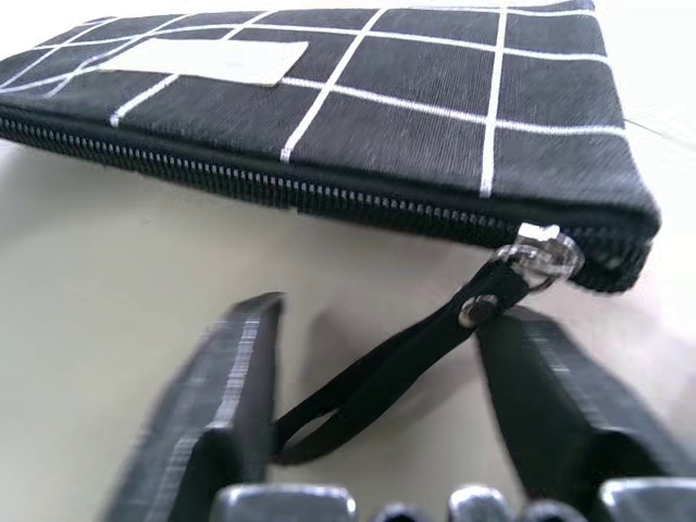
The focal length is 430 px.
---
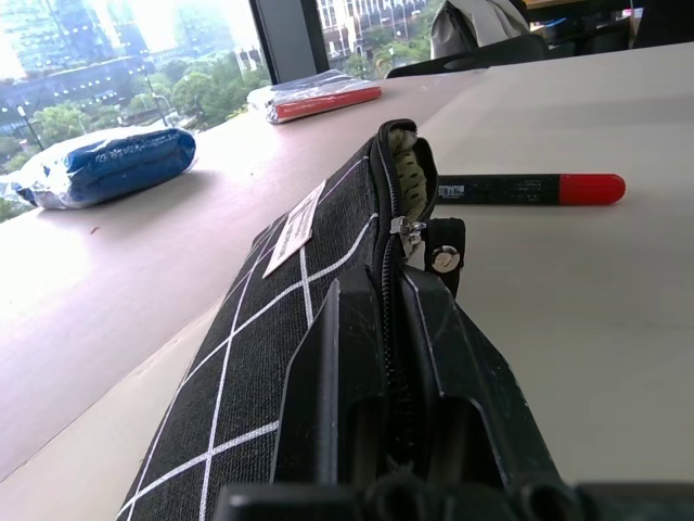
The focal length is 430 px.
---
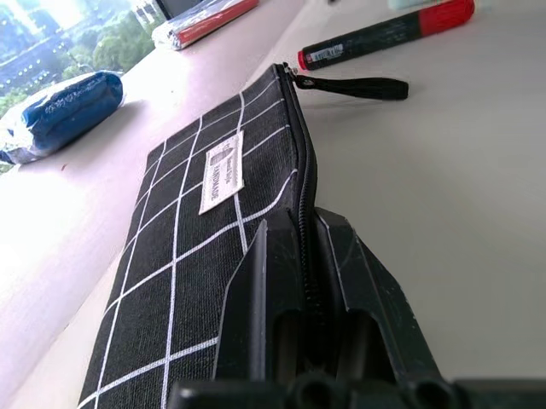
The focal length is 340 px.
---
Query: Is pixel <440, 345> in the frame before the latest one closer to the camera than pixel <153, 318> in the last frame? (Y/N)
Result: Y
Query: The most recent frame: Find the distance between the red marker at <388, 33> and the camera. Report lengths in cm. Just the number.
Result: 22.7
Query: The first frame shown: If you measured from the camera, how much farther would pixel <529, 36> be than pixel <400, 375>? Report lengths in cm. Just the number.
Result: 3.2
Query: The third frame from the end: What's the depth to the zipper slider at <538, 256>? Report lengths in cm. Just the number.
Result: 7.5
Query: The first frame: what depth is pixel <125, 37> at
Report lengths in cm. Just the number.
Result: 15.3
